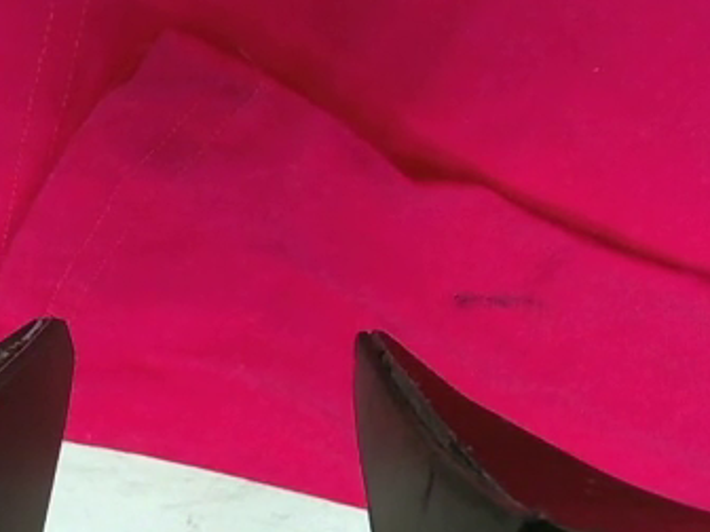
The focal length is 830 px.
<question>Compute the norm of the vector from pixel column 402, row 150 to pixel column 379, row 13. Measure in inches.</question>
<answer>~1.4 inches</answer>
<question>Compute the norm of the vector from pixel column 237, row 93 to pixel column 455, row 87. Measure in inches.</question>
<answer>~1.8 inches</answer>
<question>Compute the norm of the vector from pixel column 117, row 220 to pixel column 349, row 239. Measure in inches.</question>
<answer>~2.2 inches</answer>
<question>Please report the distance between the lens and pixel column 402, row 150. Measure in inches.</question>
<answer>Somewhere near 7.4 inches.</answer>
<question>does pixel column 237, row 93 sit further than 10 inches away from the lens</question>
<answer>no</answer>
